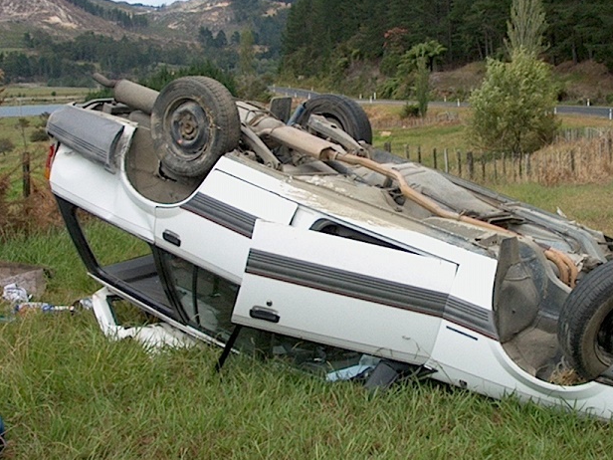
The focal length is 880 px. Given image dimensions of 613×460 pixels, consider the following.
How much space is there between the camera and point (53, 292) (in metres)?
7.81

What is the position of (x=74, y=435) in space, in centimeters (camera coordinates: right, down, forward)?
(-114, 101, 454)

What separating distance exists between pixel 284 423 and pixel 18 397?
146cm

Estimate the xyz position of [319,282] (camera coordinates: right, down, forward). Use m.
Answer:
(0.08, 0.28, 4.79)

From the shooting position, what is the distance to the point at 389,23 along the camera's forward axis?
256 ft

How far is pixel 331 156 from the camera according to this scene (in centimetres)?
618

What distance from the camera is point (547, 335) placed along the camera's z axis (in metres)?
5.09

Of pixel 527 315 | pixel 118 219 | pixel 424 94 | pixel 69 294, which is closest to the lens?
pixel 527 315

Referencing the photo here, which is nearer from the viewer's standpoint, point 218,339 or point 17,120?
point 218,339

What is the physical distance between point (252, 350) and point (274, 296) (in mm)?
650

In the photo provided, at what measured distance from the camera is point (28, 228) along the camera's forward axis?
1025 centimetres

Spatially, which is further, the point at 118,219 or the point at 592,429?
the point at 118,219

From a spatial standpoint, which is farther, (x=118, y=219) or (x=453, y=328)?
(x=118, y=219)

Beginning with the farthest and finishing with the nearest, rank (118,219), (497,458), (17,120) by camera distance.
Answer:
1. (17,120)
2. (118,219)
3. (497,458)

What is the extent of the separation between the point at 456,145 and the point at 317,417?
29.7 meters

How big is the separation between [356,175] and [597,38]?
51014 millimetres

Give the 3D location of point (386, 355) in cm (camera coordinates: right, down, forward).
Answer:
(44, 68, 483)

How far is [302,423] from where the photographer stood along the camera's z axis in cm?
451

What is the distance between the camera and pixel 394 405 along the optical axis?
469cm

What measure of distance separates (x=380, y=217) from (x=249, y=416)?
1333mm

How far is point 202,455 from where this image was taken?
4.31 metres

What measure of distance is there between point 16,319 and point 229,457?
9.50 feet

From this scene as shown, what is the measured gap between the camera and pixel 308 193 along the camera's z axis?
17.5ft
